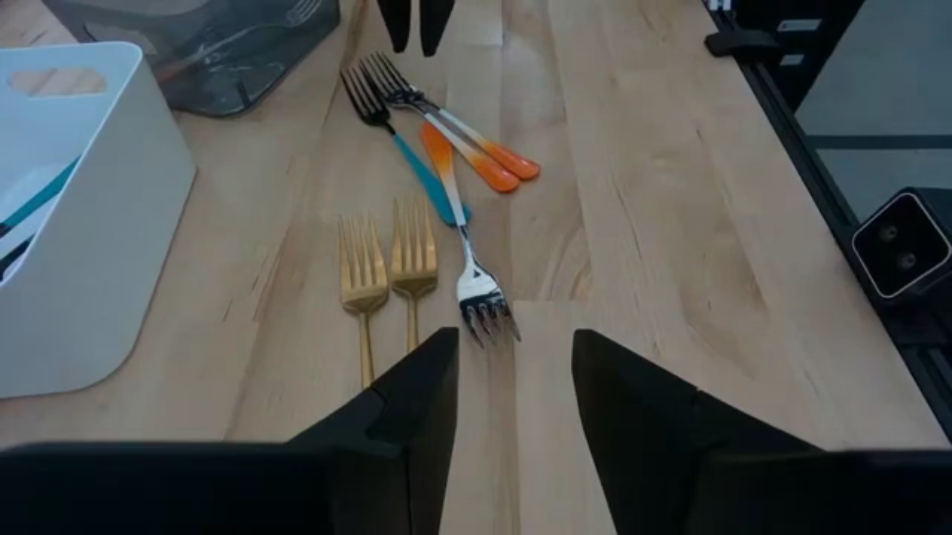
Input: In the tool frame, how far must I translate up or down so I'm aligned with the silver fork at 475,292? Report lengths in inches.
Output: Go 1.9 inches down.
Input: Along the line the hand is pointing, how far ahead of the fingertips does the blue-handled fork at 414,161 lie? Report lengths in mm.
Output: About 243 millimeters along the axis.
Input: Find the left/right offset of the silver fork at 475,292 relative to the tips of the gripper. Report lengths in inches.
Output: It comes to 0.5 inches left.
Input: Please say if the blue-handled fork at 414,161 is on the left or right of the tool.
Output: Going by the photo, left.
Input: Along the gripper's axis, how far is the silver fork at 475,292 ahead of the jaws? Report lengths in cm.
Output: 15.2 centimeters forward.
